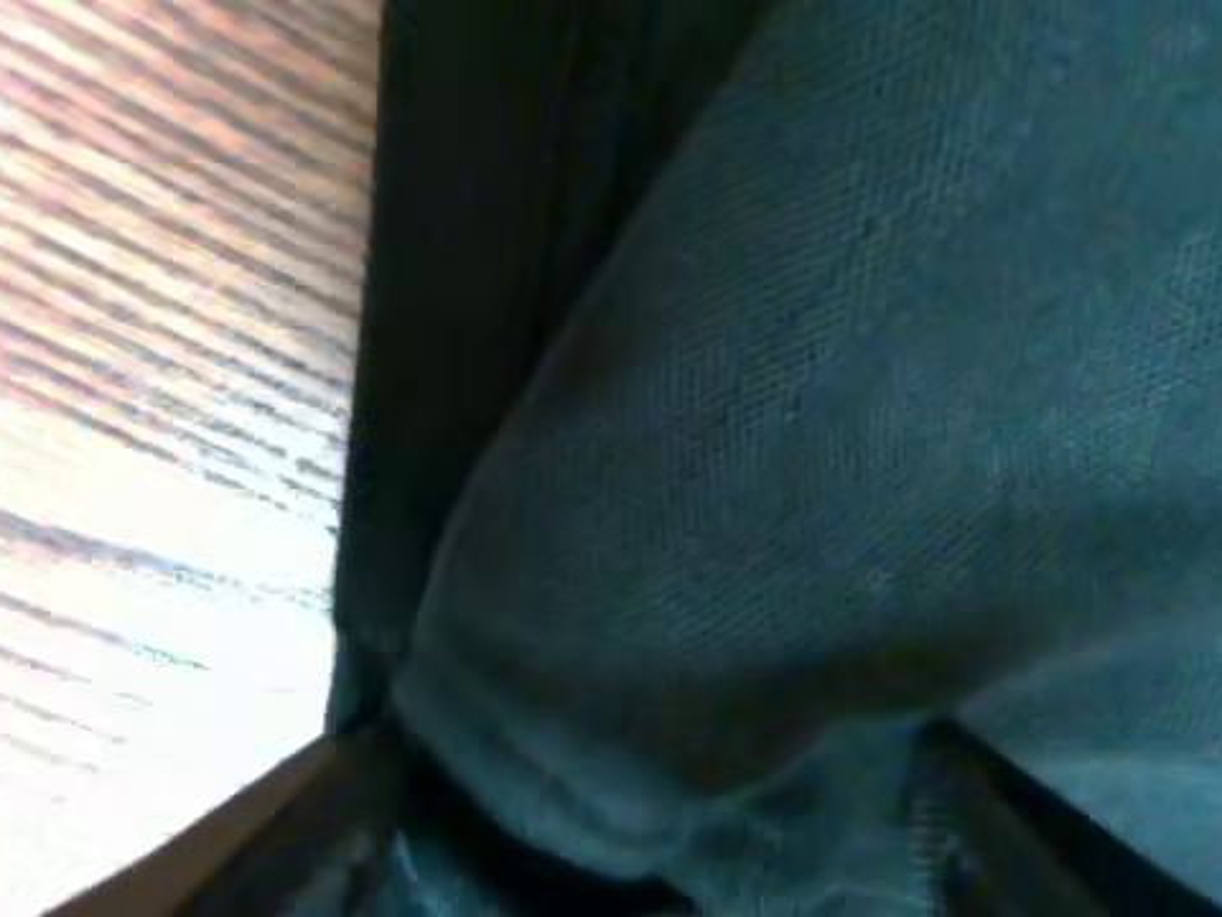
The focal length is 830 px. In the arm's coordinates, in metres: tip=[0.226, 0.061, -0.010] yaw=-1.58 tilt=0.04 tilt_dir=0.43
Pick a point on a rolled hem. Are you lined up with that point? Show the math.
Rolled hem: at (602, 818)
Where the gripper would land: (656, 753)
Gap right in the image ≈ -0.007 m
Gap up in the image ≈ -0.009 m
Image right, in the arm's axes = (cos(yaw), sin(yaw)) = (cos(-1.58), sin(-1.58)) = (-0.009, -1.000)
Image up, in the arm's axes = (-sin(yaw), cos(yaw)) = (1.000, -0.009)
Move = gap right × image right + gap up × image up = -0.007 × (-0.009, -1.000) + (-0.009) × (1.000, -0.009) = (-0.009, 0.007) m
Target = tip + move = (0.226, 0.061) + (-0.009, 0.007) = (0.217, 0.068) m
Length of the move = √((-0.009)² + 0.007²) = 0.011 m
Lined up (within 0.02 m)? 0.011 < 0.02, so yes
